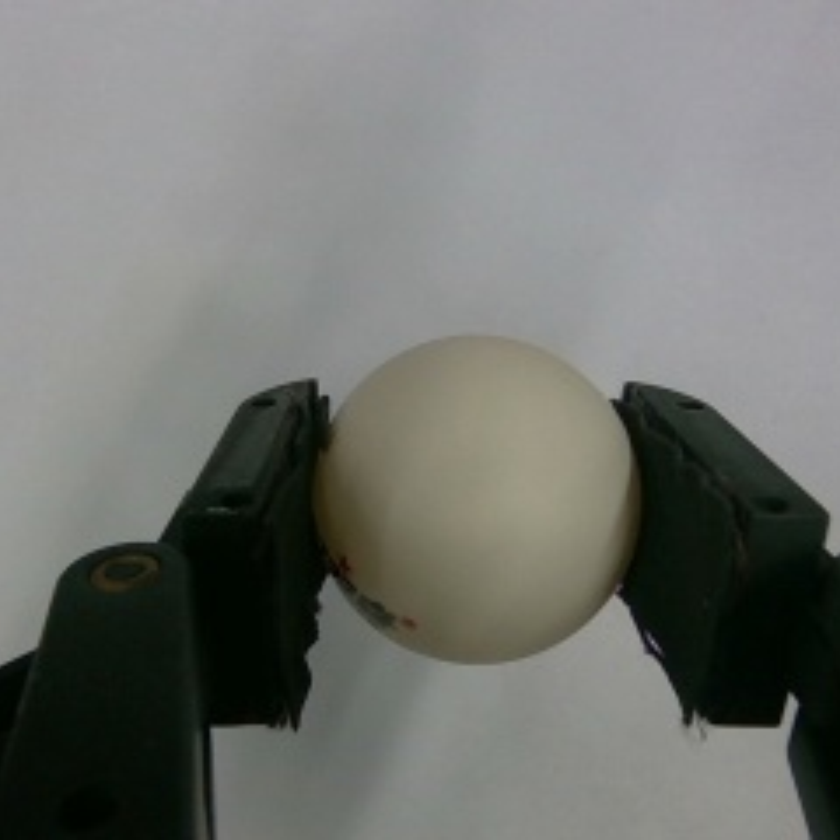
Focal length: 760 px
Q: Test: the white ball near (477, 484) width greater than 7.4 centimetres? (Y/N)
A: N.
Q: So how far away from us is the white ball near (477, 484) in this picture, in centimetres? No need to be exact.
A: 7
